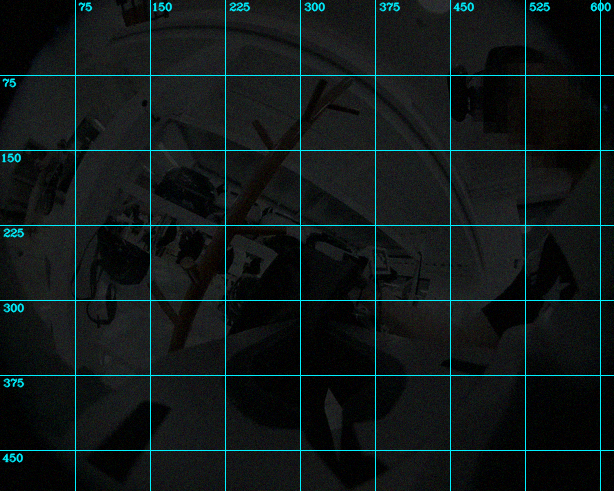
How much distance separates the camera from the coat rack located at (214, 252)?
The z-distance from the camera to the coat rack located at (214, 252) is 216 mm.
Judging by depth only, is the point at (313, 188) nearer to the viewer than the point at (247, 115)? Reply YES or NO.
YES
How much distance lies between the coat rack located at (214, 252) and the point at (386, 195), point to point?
distance from the coat rack located at (214, 252) to the point at (386, 195) is roughly 2375 mm
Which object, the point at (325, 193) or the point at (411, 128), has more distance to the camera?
Between the point at (325, 193) and the point at (411, 128), the more distant from the lens is the point at (411, 128).
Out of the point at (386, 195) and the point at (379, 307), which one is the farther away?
In terms of distance to the camera, between the point at (386, 195) and the point at (379, 307) the larger belongs to the point at (386, 195).
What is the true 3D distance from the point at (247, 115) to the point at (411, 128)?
The estimated distance from the point at (411, 128) to the point at (247, 115) is 1922 mm.
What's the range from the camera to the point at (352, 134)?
From where the picture was taken, the point at (352, 134) is about 1324 mm away.
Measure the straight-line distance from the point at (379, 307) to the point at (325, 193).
As the crow flies, the point at (379, 307) to the point at (325, 193) is 637 mm.
